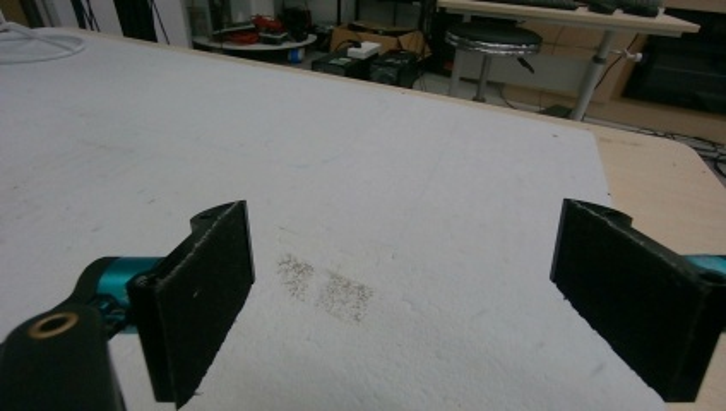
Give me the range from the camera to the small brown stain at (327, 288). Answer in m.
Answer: 0.176 m
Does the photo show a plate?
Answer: No
